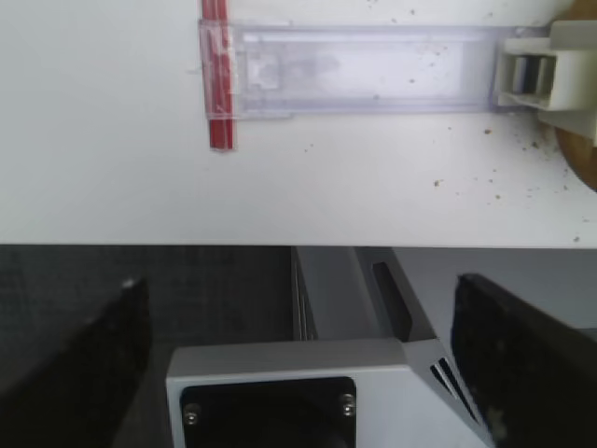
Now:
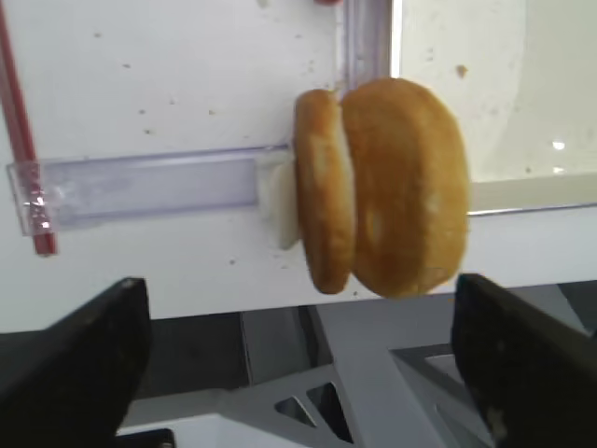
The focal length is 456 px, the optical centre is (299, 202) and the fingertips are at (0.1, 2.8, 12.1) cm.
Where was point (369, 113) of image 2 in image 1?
out of view
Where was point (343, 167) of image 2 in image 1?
out of view
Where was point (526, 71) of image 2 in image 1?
out of view
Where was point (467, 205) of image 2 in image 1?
out of view
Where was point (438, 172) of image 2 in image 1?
out of view
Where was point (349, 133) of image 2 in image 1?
out of view
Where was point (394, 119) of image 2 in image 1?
out of view
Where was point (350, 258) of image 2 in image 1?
out of view
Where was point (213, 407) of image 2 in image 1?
[399, 358]
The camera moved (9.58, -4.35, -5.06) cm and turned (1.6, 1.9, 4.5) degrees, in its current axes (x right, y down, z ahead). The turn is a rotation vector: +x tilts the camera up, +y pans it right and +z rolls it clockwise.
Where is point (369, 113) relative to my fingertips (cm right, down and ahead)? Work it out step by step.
In image 1: out of view, so can't triangulate
Depth by eye ≈ 18.4 cm
Right of the camera = (x - centre x) · depth / focal length = (369 - 299) · 18.4 / 456 = 2.8 cm
Down from the camera = (y - centre y) · depth / focal length = (113 - 202) · 18.4 / 456 = -3.6 cm
From the fingertips = (right, down, depth) - fingertips = (2.8, -3.6, 18.4) - (0.1, 2.8, 12.1) = (2.7, -6.4, 6.3) cm
If I closed now, would that point be between the fingertips? no
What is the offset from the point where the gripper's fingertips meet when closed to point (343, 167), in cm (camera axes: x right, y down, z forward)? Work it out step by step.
In image 1: out of view, so can't triangulate
Depth by eye ≈ 15.8 cm
Right of the camera = (x - centre x) · depth / focal length = (343 - 299) · 15.8 / 456 = 1.5 cm
Down from the camera = (y - centre y) · depth / focal length = (167 - 202) · 15.8 / 456 = -1.2 cm
From the fingertips = (right, down, depth) - fingertips = (1.5, -1.2, 15.8) - (0.1, 2.8, 12.1) = (1.4, -4.0, 3.7) cm
If I closed now, would that point be between the fingertips? no
